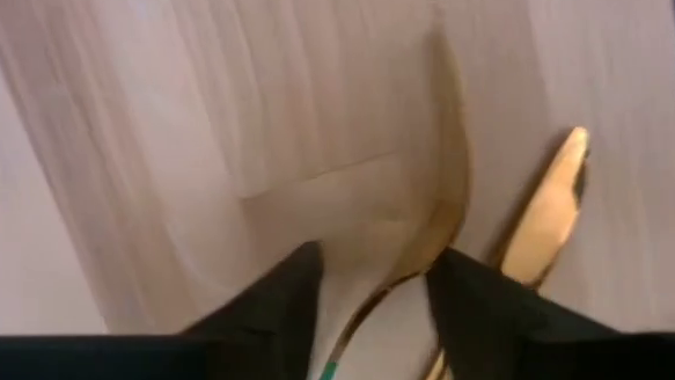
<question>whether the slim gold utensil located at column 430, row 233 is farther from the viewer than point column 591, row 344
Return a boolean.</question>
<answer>True</answer>
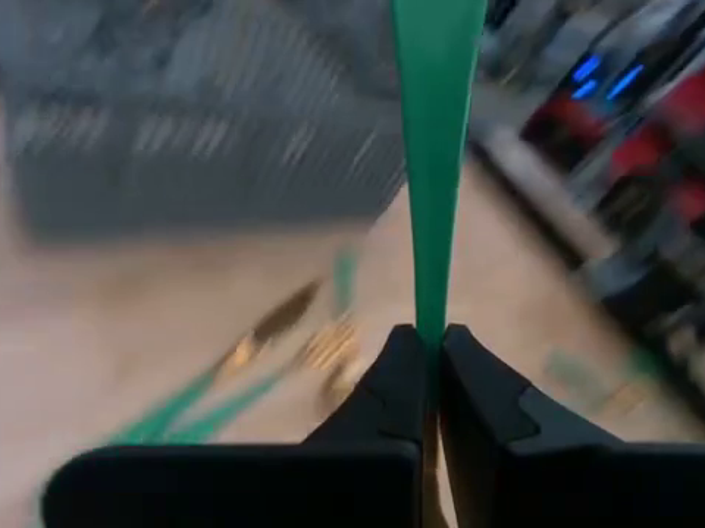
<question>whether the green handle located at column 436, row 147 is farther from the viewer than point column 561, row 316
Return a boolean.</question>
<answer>False</answer>
